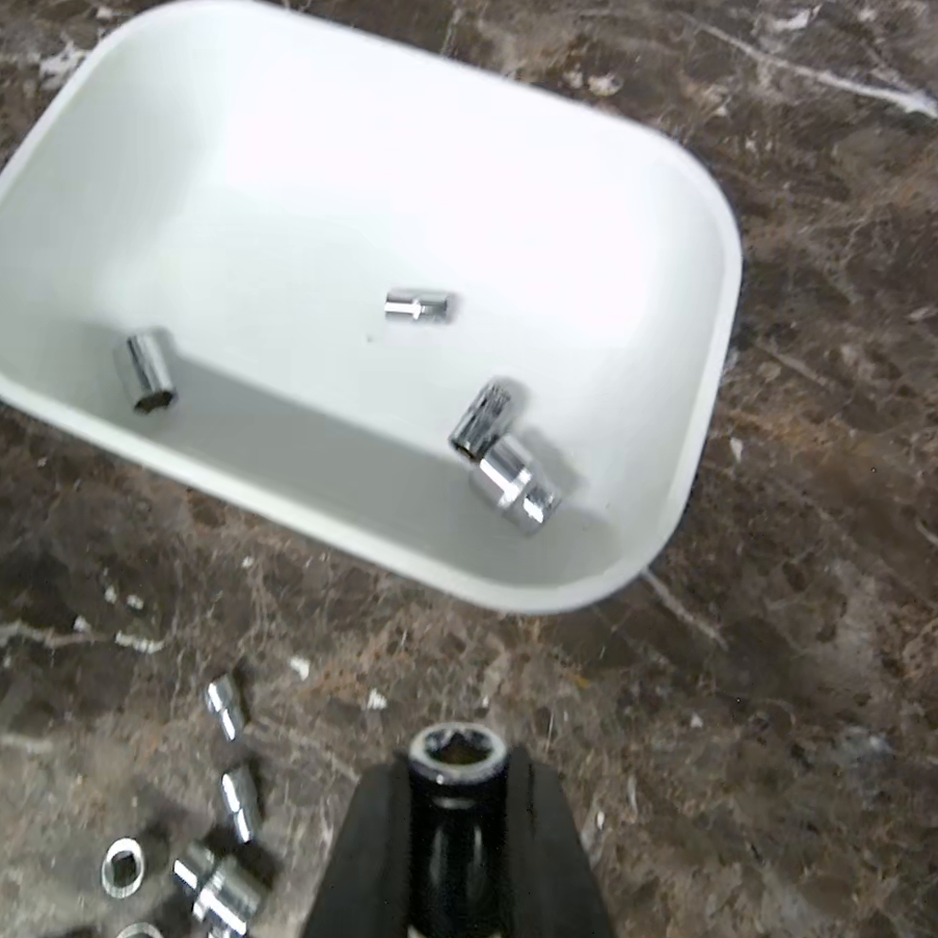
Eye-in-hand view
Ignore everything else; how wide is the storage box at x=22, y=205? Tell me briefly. It's about 9.4 in across.
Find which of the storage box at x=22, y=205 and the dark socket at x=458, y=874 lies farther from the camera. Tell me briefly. The storage box is deeper.
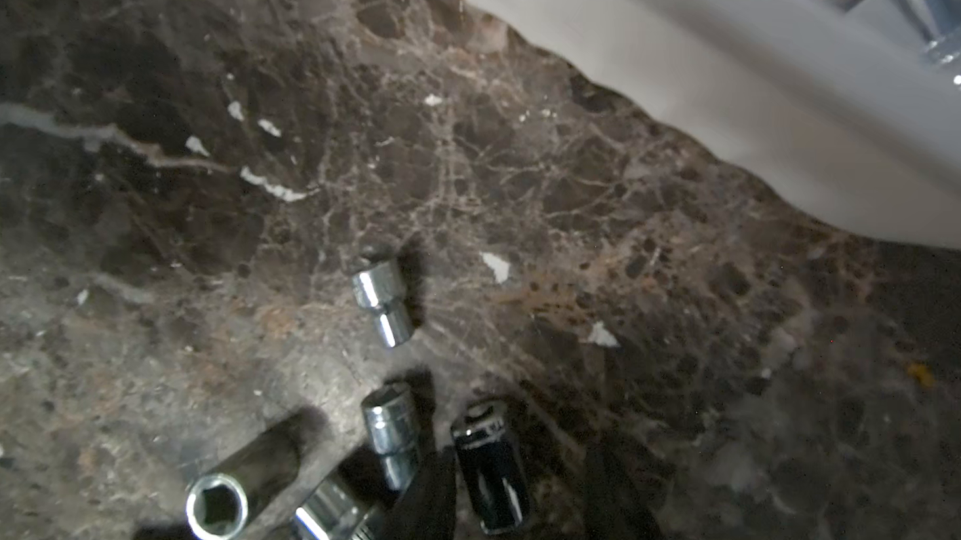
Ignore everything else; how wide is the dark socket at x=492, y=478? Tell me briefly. It's about 0.5 in across.
